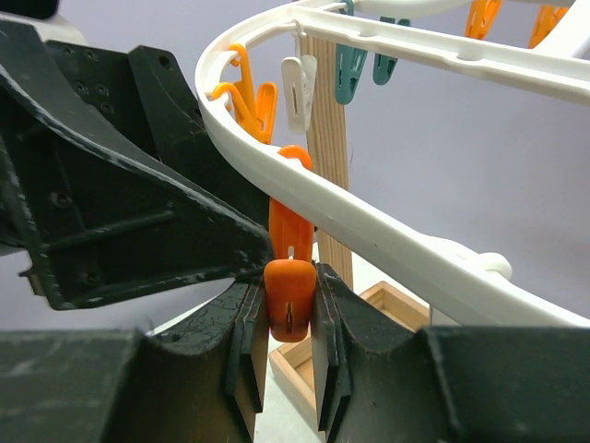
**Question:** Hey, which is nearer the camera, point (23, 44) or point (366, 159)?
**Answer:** Point (23, 44).

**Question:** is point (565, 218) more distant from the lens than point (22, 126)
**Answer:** Yes.

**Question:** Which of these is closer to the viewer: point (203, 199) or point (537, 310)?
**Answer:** Point (537, 310).

